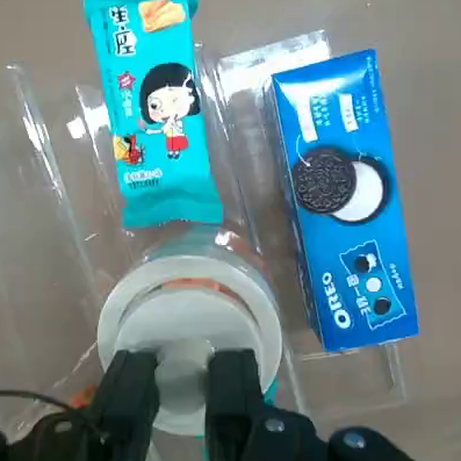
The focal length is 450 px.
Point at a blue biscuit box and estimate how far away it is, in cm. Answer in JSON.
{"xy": [335, 148], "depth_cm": 26.0}
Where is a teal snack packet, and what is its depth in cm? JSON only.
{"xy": [138, 17], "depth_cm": 21.2}
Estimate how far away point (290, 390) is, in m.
0.381
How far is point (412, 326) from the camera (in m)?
0.278
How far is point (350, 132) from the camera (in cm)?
25.8
